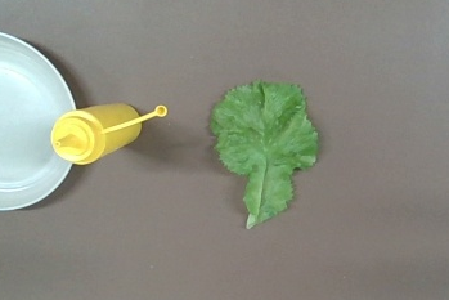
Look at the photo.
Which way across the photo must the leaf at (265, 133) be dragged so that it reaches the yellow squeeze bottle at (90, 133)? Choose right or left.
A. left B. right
A.
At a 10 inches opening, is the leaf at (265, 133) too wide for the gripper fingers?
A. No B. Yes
A.
